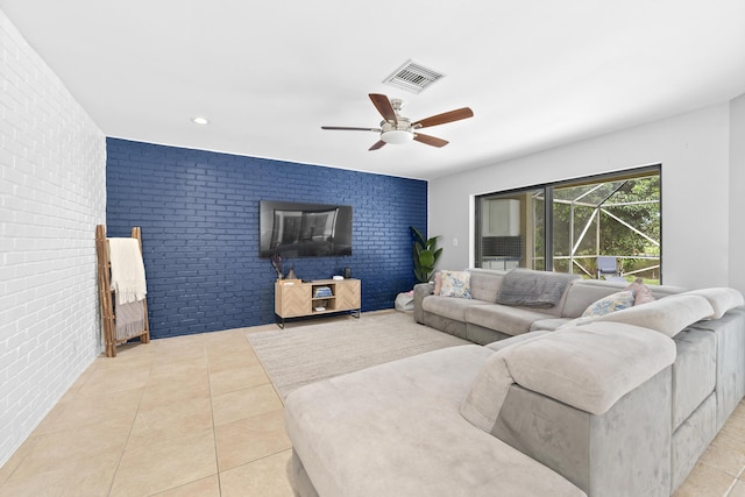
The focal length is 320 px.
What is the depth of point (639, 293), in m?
2.635
